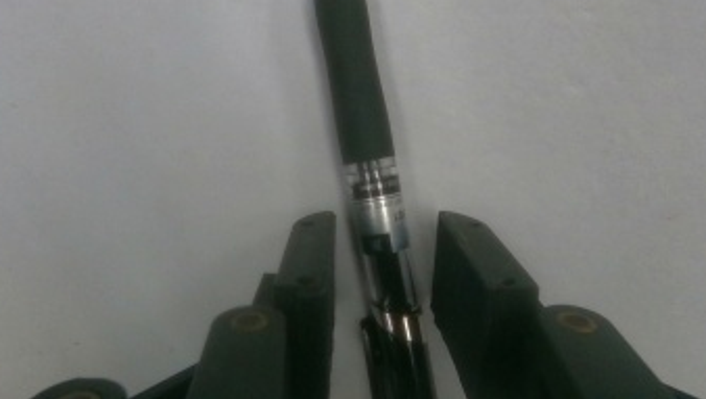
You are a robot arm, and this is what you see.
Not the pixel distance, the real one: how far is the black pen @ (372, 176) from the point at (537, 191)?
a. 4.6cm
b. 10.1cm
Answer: a
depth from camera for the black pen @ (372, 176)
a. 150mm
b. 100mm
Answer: b
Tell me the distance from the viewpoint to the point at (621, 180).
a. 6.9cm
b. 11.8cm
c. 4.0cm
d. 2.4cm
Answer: b
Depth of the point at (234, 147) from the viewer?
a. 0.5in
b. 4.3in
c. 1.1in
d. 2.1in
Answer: b
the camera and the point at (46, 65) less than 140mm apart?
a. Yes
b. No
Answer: a
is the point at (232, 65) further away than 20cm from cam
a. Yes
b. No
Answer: b
